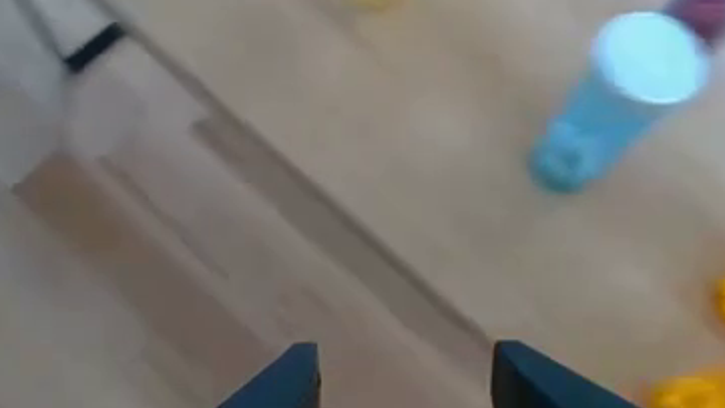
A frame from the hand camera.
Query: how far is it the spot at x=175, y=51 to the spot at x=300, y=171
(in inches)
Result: 2.4 inches
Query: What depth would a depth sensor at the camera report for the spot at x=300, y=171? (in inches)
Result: 8.4 inches
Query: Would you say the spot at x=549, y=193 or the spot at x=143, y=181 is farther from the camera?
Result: The spot at x=143, y=181
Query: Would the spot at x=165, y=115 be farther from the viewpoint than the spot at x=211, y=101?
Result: Yes
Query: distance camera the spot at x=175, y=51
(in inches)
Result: 8.9 inches
